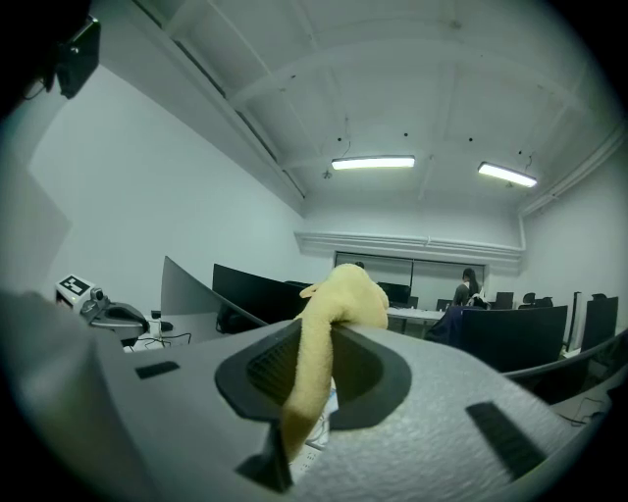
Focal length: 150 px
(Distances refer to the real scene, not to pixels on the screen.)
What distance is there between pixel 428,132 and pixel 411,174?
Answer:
0.90 m
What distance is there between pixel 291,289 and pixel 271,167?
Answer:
3.05 m
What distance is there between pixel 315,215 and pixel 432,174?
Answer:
2.72 m
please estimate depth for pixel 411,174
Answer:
2.36 m
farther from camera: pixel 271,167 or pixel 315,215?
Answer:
pixel 315,215
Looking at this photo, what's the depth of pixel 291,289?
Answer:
0.45 m
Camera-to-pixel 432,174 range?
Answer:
2.16 m
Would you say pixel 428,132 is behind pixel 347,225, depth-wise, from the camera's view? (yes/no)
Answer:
no
